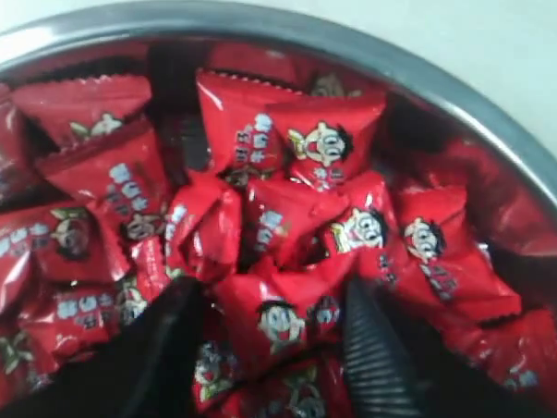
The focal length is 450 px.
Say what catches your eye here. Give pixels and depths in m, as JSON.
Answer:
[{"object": "red candy", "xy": [279, 321], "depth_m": 0.113}]

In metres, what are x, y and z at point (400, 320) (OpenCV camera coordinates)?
(0.025, 0.022, 0.093)

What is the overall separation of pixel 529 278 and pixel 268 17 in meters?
0.095

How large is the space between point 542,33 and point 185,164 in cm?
11.9

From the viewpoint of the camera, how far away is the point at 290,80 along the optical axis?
0.116 m

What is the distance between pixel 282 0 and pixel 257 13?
43 mm

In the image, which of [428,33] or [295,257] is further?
[428,33]

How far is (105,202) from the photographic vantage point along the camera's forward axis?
4.51 inches

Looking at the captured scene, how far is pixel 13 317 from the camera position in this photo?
0.116 metres

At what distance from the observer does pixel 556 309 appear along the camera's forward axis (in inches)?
4.77

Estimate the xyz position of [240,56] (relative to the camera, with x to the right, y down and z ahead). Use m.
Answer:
(-0.009, -0.037, 0.109)

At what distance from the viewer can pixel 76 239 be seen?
11.9 cm

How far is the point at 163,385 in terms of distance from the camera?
85mm

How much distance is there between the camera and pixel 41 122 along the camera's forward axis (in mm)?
108

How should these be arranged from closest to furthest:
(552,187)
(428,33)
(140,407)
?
(140,407), (552,187), (428,33)

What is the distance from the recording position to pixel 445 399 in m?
0.068

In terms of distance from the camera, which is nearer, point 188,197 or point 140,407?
point 140,407

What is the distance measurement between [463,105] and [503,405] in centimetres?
6.5
